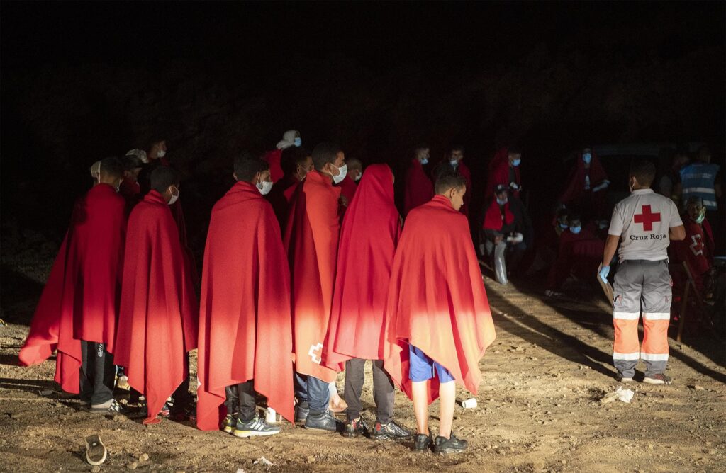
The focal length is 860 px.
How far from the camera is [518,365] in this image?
8461 millimetres

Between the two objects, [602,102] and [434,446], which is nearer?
[434,446]

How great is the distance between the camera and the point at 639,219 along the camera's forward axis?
7570 mm

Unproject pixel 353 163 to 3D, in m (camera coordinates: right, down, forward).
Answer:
(-0.08, -0.62, 7.31)

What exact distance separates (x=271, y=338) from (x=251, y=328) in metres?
0.16

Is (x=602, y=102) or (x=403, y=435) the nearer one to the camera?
(x=403, y=435)

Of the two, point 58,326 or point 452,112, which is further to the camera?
point 452,112

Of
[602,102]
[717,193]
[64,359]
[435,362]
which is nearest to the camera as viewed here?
[435,362]

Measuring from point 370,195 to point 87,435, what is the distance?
2.67m

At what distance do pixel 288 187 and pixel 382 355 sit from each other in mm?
2216

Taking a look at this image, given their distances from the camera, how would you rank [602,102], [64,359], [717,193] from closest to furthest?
[64,359] → [717,193] → [602,102]

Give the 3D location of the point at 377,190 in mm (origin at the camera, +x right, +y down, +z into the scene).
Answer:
(99, -311, 5828)

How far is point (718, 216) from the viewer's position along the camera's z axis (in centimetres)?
1378

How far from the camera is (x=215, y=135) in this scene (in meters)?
21.0

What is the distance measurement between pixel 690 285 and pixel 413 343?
550 centimetres

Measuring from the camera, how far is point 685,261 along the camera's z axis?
31.9ft

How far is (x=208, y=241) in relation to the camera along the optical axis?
6.04m

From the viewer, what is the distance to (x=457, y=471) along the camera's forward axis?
5434 mm

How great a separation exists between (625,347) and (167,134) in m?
15.3

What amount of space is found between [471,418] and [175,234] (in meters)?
2.66

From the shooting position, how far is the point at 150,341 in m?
6.25

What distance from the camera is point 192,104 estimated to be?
21438mm

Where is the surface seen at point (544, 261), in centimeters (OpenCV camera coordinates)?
(295, 41, 1398)
